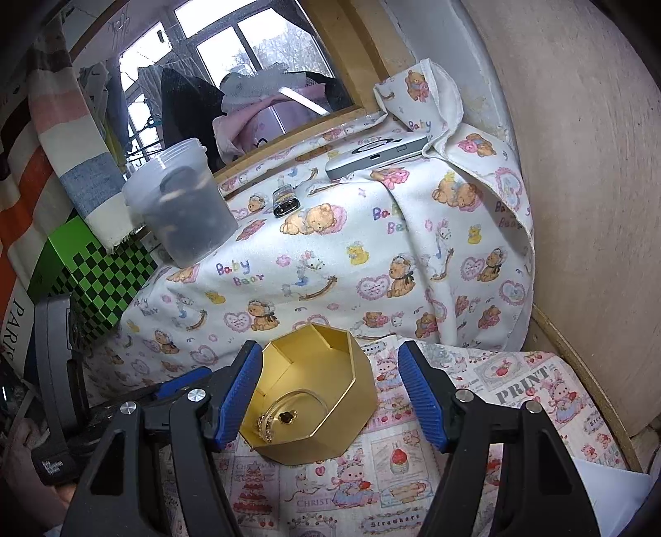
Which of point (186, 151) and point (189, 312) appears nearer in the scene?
point (186, 151)

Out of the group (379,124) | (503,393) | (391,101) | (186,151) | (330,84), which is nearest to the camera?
(503,393)

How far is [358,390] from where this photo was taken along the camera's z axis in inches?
6.26

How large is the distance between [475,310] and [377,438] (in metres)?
0.17

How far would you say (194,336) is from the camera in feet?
0.79

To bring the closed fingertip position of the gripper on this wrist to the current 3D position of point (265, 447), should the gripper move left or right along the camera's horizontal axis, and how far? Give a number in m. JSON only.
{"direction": "left", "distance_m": 0.047}

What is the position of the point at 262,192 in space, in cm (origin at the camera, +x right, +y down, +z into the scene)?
(-7.7, -9.8, 27.0)

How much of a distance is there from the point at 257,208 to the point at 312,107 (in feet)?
0.64

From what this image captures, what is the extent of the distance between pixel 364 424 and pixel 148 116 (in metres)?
1.07

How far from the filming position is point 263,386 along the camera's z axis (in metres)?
0.24

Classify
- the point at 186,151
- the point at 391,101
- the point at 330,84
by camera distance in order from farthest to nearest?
the point at 330,84
the point at 391,101
the point at 186,151

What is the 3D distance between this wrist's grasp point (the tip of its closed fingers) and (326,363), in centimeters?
12.0

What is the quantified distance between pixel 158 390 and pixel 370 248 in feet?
0.71

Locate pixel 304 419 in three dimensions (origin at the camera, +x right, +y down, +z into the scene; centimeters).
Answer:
(-2.3, 12.2, 19.4)

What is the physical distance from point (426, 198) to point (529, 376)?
0.17m

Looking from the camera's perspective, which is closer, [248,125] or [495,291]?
[495,291]

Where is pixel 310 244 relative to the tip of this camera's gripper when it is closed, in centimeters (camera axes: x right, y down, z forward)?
(-1.7, -6.2, 5.9)

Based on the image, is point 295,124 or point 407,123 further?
point 295,124

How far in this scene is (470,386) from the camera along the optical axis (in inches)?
6.94

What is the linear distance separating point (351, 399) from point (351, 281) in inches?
3.65

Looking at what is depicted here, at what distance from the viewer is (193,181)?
0.620 ft

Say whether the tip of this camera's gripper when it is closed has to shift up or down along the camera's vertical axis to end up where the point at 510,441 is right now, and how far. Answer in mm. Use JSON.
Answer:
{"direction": "down", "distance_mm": 18}

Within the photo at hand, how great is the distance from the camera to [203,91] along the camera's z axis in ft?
1.60

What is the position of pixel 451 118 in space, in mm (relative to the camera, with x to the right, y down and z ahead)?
(99, -131, 160)

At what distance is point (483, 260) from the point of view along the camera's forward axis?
0.685ft

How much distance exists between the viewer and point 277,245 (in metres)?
0.19

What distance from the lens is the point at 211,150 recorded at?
36.9cm
